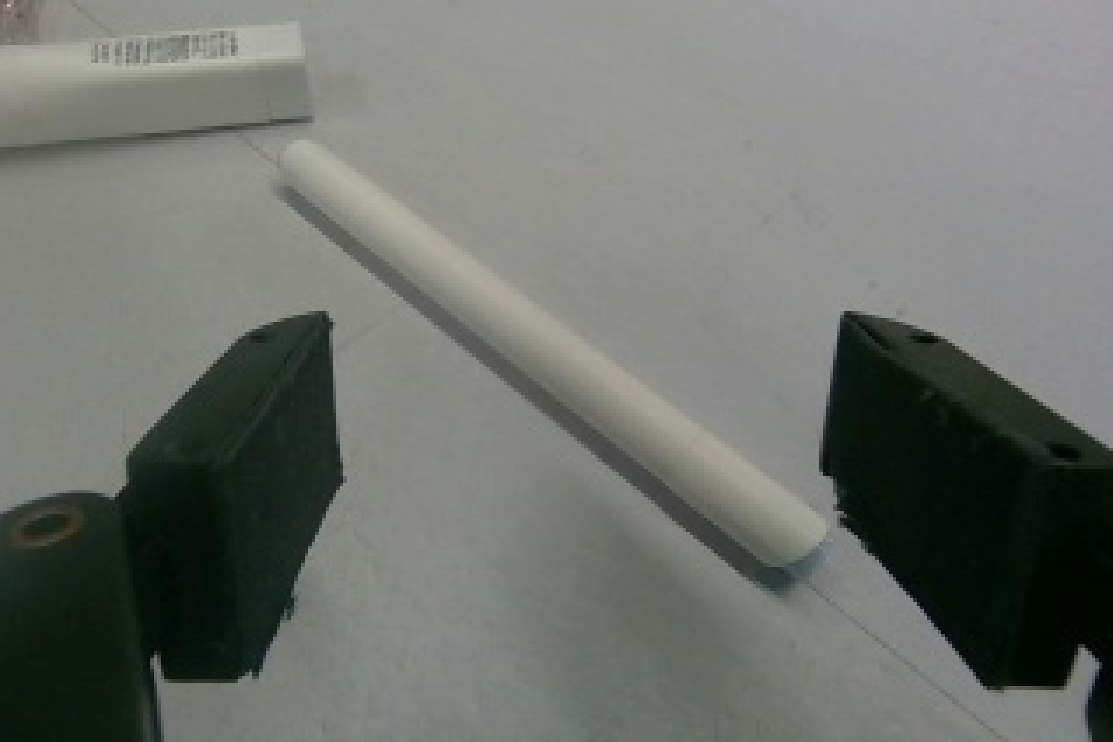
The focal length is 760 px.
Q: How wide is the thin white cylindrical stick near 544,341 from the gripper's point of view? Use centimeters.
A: approximately 1.1 cm
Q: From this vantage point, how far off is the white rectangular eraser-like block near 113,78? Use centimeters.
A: approximately 18.5 cm
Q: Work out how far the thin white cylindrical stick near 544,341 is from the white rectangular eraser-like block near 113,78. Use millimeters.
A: approximately 125 mm
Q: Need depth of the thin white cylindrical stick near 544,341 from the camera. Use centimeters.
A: approximately 15.4 cm
